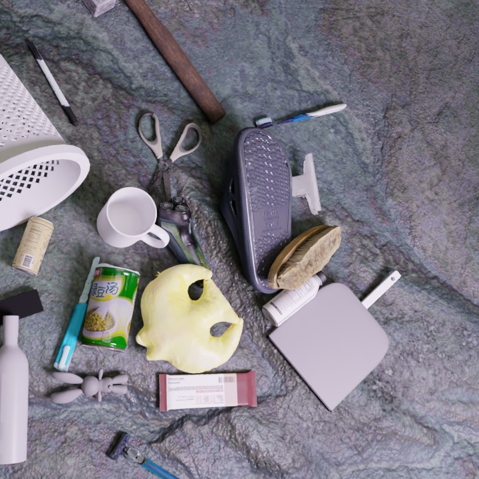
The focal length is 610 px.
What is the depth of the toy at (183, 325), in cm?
92.4
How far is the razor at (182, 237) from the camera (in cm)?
95.3
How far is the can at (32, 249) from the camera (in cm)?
89.3
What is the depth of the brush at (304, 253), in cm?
98.9
